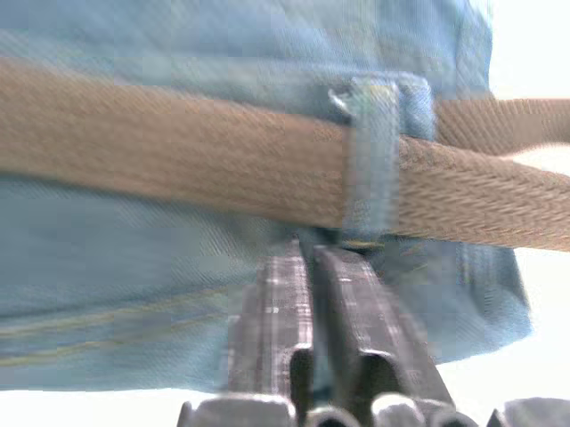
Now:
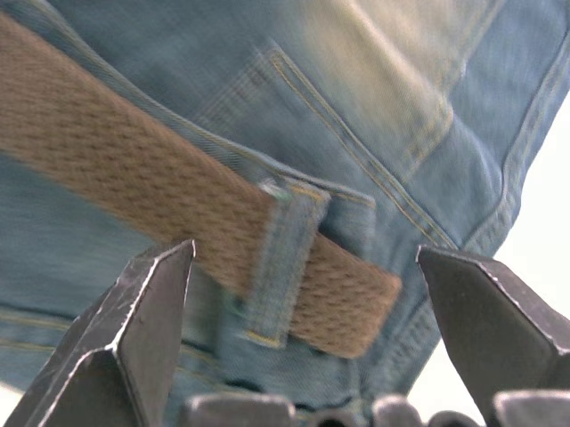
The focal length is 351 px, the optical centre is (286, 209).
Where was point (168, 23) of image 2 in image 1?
out of view
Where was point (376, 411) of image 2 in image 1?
on the gripper
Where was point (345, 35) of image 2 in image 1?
out of view
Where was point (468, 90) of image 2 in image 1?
out of view
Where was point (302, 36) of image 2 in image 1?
out of view
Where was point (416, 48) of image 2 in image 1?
out of view
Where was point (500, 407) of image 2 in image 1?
on the gripper
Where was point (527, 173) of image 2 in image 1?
out of view
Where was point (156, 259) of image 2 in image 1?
on the gripper
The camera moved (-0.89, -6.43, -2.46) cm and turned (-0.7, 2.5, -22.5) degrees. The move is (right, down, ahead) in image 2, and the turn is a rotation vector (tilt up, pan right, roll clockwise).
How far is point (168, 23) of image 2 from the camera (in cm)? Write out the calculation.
Same point in image 1: out of view, so can't triangulate
Depth by eye ≈ 13.1 cm
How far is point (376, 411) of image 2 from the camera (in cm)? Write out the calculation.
Same point in image 1: it moves with the camera, so can't triangulate
Depth by eye ≈ 5.9 cm
